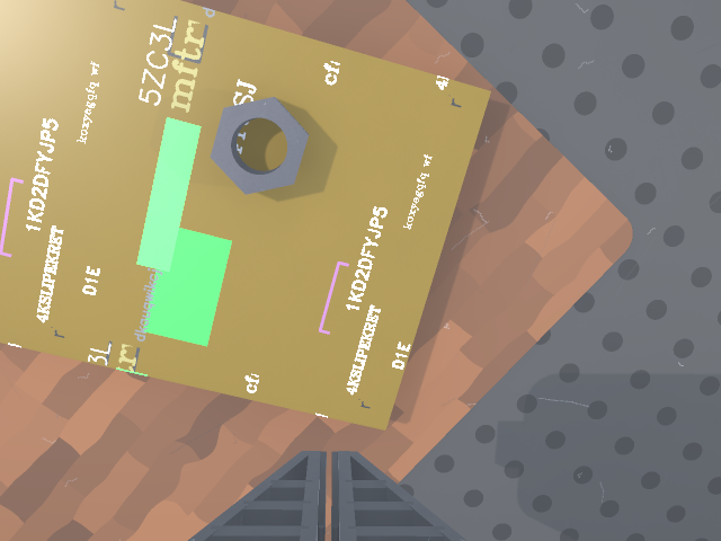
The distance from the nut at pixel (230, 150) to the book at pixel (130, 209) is 4 cm.
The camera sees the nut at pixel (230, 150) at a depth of 19 cm.
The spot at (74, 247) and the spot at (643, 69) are 20 cm apart.
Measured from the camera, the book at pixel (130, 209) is 20 cm away.
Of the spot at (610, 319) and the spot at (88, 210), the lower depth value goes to the spot at (88, 210).
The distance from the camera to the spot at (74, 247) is 20 cm.
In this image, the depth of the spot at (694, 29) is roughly 22 cm.
